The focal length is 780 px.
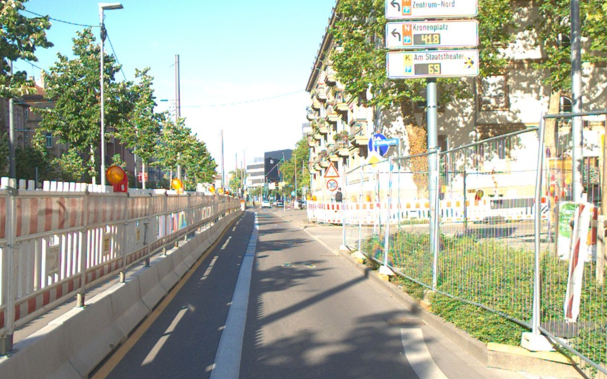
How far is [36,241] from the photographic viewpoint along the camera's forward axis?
561 cm

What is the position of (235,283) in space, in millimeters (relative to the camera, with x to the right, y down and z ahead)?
(-1234, 1626, 14125)

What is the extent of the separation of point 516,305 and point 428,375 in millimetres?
1595

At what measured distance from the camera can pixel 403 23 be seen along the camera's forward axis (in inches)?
615

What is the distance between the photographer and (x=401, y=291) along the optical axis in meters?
12.4

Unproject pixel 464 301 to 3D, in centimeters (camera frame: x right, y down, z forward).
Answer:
(190, 127, 931)

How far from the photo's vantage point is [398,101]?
3372cm

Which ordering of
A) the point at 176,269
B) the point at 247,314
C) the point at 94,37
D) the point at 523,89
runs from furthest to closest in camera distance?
the point at 523,89, the point at 94,37, the point at 176,269, the point at 247,314

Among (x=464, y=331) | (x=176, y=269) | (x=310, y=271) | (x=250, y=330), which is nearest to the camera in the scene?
(x=464, y=331)

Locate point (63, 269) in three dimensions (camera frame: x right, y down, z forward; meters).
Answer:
(-1.99, 0.63, 6.41)

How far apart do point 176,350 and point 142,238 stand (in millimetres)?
3090

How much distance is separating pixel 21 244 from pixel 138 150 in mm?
27510

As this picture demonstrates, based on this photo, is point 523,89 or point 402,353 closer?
point 402,353

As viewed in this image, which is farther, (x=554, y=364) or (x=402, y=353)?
(x=402, y=353)

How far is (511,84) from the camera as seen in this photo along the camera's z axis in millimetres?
41725

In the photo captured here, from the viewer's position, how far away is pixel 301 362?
7.45 m

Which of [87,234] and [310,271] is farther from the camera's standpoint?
[310,271]

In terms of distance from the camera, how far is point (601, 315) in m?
6.73

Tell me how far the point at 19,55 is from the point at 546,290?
8.75 meters

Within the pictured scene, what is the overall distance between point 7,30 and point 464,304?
803cm

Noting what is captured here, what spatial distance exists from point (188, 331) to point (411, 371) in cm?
312

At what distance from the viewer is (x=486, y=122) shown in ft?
136

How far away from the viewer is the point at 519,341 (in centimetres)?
751
